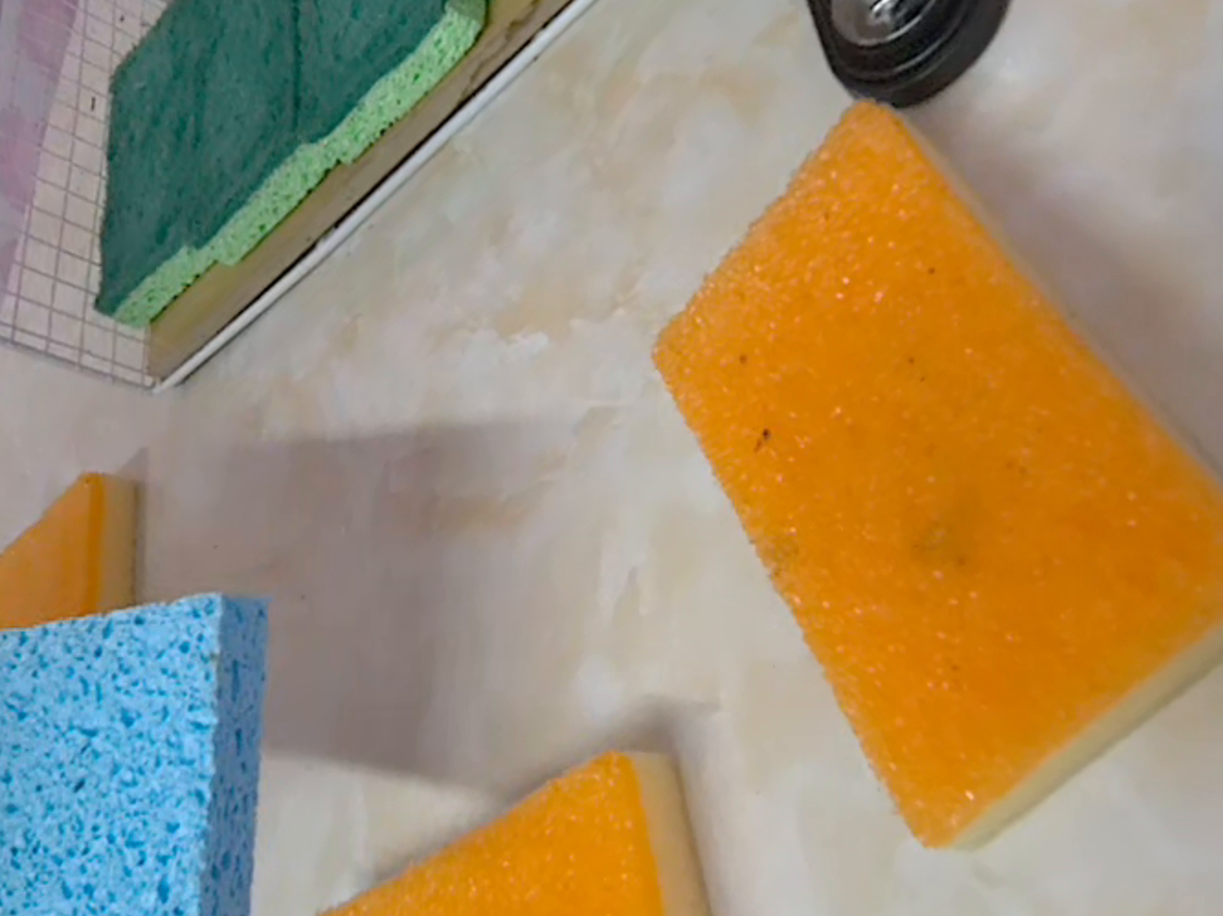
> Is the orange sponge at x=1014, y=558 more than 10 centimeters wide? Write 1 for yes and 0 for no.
0
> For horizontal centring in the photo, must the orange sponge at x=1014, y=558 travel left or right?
left
